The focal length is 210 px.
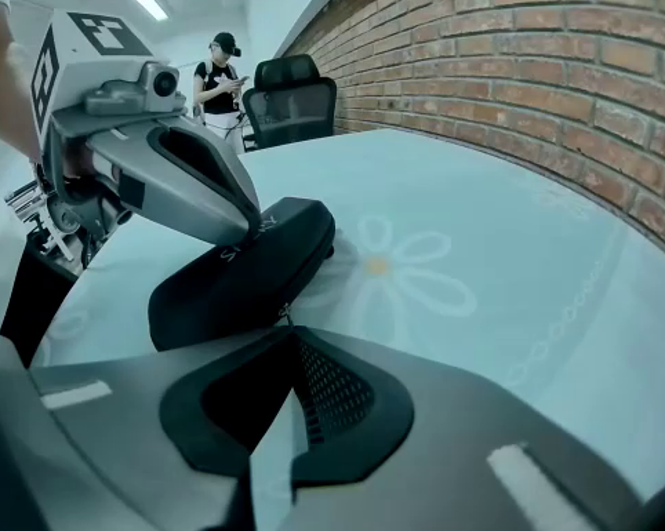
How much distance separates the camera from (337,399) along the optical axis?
0.251 ft

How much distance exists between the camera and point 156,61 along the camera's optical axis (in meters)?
0.06

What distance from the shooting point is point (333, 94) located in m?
0.87

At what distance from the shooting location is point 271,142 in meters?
0.96

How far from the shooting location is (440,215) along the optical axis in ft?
0.76

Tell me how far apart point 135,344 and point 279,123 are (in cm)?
114.3

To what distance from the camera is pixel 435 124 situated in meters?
0.55

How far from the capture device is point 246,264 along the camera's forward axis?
111 mm

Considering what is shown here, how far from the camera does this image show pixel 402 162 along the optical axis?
37.6cm

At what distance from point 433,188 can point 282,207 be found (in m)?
0.24

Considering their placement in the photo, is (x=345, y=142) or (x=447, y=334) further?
(x=345, y=142)

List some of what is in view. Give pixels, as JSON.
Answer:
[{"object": "black glasses case", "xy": [242, 273]}]

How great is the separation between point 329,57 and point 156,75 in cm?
136.4

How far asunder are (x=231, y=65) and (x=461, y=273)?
1954 mm

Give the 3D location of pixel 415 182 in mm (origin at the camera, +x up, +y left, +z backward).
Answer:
(123, -132, -302)

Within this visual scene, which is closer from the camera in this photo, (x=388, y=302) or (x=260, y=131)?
(x=388, y=302)

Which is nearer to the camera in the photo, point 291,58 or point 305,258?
point 305,258

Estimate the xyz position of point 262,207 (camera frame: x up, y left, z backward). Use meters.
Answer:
(0.079, 0.095, -0.268)
